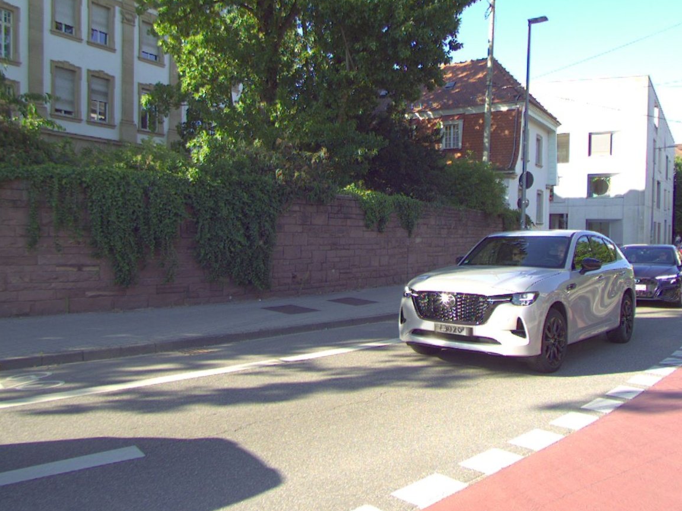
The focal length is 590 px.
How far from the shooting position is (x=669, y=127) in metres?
61.6

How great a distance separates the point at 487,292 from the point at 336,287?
27.3ft

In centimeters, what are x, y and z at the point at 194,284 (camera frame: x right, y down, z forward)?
(-295, 56, 1175)

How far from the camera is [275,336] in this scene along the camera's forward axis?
9.30 meters

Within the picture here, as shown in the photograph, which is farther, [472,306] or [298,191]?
[298,191]

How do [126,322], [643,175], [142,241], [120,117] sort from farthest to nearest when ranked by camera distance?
[643,175] → [120,117] → [142,241] → [126,322]

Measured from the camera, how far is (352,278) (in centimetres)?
1548

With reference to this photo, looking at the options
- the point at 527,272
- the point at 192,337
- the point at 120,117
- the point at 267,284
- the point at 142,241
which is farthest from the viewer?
the point at 120,117

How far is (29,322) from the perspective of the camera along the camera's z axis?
901 centimetres

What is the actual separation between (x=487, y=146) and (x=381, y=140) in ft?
35.4

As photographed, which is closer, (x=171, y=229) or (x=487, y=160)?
(x=171, y=229)

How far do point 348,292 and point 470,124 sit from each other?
19578 millimetres

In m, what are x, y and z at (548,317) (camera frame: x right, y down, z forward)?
(2.34, 0.67, 6.84)

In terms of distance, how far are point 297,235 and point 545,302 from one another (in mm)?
7777

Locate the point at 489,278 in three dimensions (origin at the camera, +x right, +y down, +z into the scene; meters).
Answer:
(1.72, 0.26, 6.95)

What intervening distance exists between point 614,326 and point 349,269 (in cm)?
747

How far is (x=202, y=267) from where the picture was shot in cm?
1186

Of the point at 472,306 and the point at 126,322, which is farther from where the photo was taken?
the point at 126,322

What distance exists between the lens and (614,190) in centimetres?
4889

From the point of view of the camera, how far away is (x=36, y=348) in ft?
24.2

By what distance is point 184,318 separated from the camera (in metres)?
9.91

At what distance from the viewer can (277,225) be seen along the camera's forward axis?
13213 millimetres

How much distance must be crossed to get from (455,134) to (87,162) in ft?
79.6
